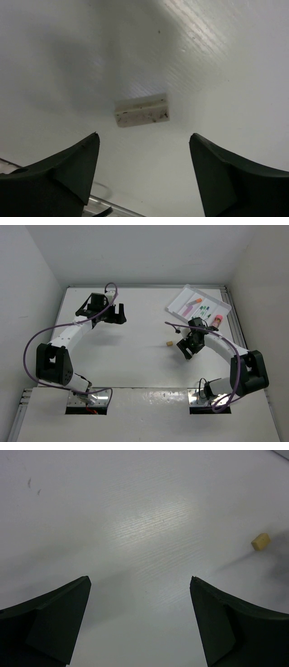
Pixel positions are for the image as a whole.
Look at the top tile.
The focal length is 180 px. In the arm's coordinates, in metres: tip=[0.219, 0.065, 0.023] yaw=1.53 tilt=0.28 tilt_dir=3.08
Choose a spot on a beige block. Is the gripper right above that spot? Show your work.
Beige block: at (141, 110)
Going straight down, the gripper lands at: (144, 114)
Error right in the picture ≈ -0.003 m
Error up in the picture ≈ 0.006 m
Picture right, in the arm's axes = (cos(yaw), sin(yaw)) = (cos(1.53), sin(1.53)) = (0.041, 0.999)
Picture up, in the arm's axes = (-sin(yaw), cos(yaw)) = (-0.999, 0.041)
Move = error right × picture right + error up × picture up = -0.003 × (0.041, 0.999) + 0.006 × (-0.999, 0.041) = (-0.006, -0.003) m
New position = tip + move = (0.219, 0.065) + (-0.006, -0.003) = (0.213, 0.062) m
Length of the move = √((-0.006)² + (-0.003)²) = 0.007 m
Lined up (within 0.02 m)? 0.007 < 0.02, so yes
